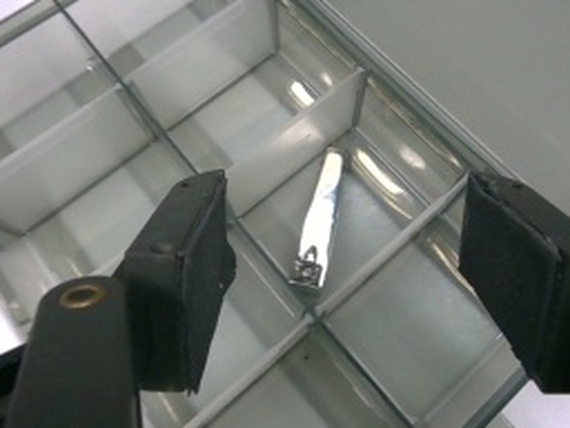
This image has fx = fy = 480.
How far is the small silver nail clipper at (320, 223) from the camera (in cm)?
18.4
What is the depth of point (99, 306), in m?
0.064
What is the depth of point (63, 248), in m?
0.180
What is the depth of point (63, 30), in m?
0.183
